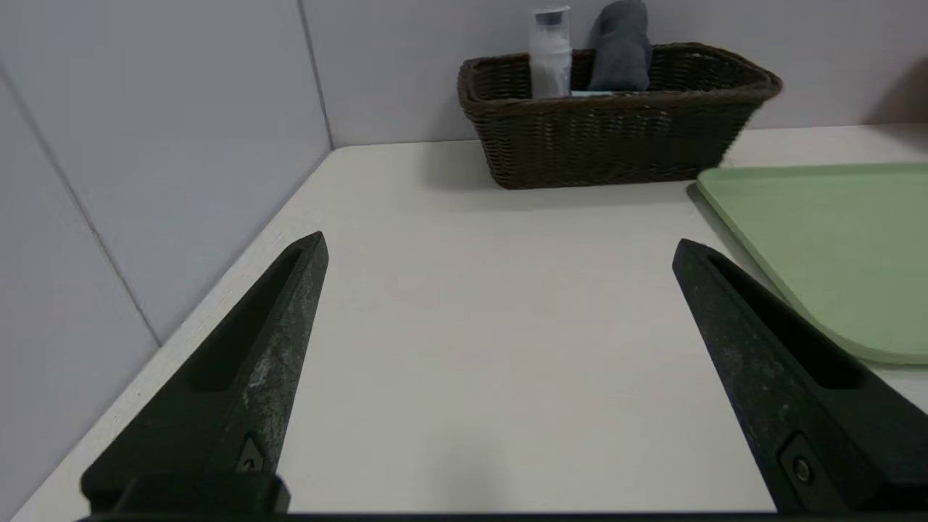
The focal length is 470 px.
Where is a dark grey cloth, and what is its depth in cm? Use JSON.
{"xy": [620, 33], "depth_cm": 49.8}
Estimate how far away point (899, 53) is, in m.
0.545
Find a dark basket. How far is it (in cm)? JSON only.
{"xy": [655, 135], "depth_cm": 44.2}
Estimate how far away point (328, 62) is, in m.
0.601
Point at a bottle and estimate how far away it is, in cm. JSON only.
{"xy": [549, 33], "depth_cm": 44.4}
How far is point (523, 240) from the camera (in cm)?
40.9
